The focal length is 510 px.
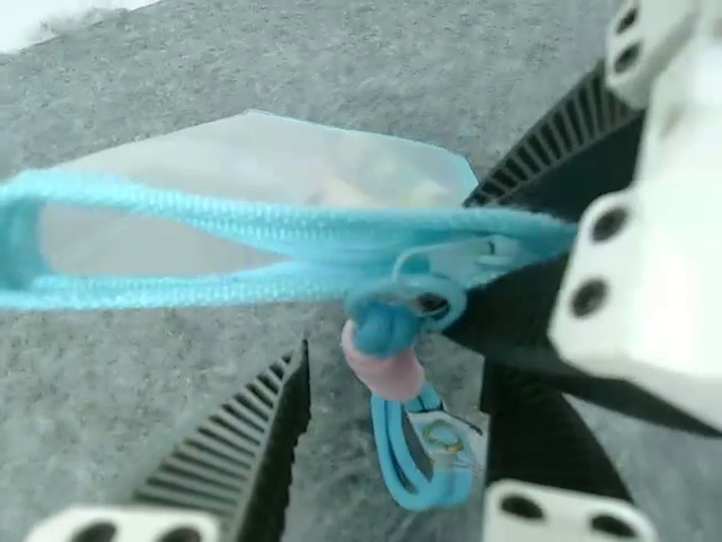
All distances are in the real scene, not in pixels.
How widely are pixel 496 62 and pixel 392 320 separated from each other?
0.216 meters

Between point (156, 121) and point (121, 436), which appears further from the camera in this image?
point (156, 121)

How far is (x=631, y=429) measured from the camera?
191 millimetres

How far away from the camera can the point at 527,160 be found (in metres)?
0.125

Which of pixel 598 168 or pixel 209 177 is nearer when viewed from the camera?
pixel 598 168

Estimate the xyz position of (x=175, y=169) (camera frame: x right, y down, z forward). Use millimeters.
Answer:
(-96, -57, 264)

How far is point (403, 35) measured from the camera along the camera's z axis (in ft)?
0.972

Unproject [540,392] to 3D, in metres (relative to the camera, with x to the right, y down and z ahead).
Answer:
(0.037, 0.023, 0.105)

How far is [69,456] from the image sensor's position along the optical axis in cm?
20.4

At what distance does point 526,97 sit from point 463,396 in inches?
6.39

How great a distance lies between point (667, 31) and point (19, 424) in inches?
9.94

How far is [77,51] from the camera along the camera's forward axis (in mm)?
316

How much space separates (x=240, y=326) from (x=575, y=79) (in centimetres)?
21.3

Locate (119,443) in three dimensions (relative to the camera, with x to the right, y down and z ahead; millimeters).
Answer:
(-97, 65, 205)

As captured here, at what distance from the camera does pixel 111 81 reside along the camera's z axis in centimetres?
29.9

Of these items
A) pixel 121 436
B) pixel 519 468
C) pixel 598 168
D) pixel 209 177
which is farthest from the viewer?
pixel 209 177

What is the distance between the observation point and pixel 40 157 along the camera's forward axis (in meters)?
0.278

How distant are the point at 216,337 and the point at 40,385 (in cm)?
7.7

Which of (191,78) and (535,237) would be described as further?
(191,78)

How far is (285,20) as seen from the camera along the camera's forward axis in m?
0.310

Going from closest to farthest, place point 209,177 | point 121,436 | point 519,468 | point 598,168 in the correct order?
point 519,468 < point 598,168 < point 121,436 < point 209,177

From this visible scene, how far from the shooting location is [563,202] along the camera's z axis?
120 mm

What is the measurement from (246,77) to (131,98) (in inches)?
2.62
